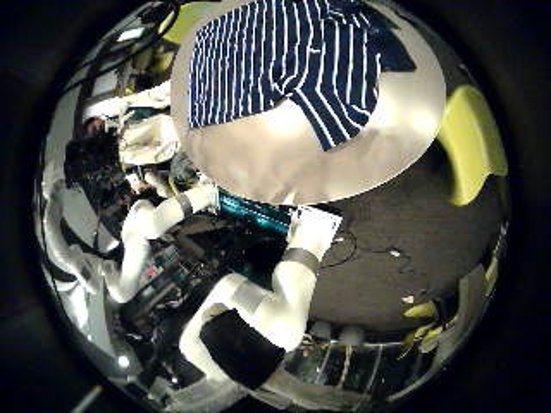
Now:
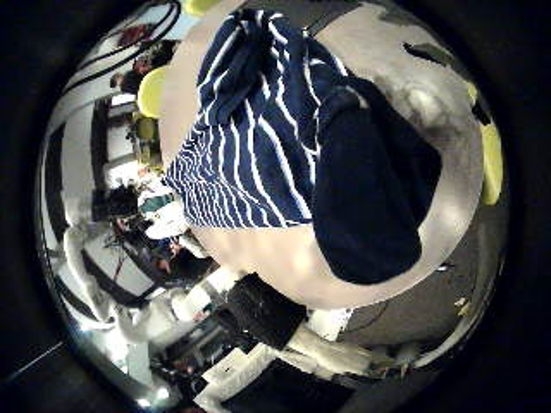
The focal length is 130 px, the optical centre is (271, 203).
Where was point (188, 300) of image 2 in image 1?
[158, 211]
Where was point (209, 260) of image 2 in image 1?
hidden
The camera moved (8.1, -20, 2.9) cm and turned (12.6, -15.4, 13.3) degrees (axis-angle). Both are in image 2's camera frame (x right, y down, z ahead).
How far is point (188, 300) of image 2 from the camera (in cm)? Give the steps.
Match in image 1: (158, 211)
Lens distortion: too large to triangulate
Depth ≈ 37.9 cm
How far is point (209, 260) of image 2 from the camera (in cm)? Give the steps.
Match in image 1: hidden, so can't triangulate
Depth ≈ 157.2 cm
